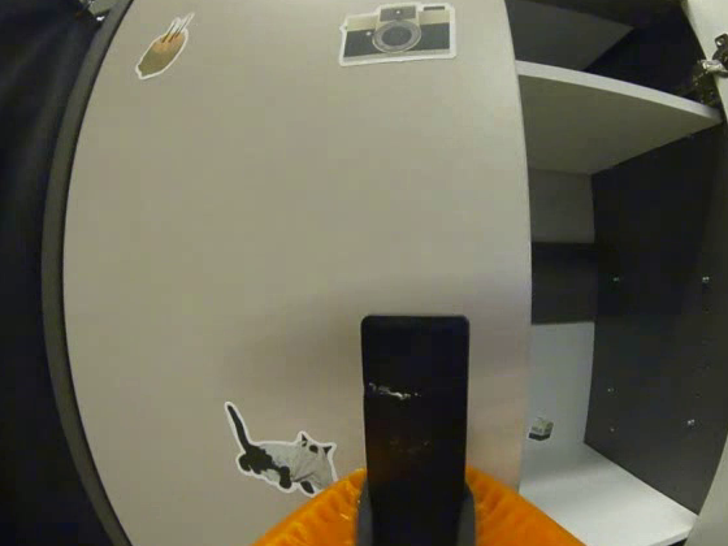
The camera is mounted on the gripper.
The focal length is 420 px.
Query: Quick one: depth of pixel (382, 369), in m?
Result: Estimated at 0.122 meters.
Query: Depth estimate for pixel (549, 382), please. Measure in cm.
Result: 51.7 centimeters from the camera.
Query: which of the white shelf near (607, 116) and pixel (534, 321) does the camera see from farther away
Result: Pixel (534, 321) is the farther one.
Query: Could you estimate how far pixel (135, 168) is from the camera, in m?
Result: That's 0.191 meters.
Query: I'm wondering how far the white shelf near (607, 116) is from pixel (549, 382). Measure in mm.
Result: Just about 404 millimeters.
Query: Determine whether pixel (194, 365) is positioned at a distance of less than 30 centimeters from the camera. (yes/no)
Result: Yes
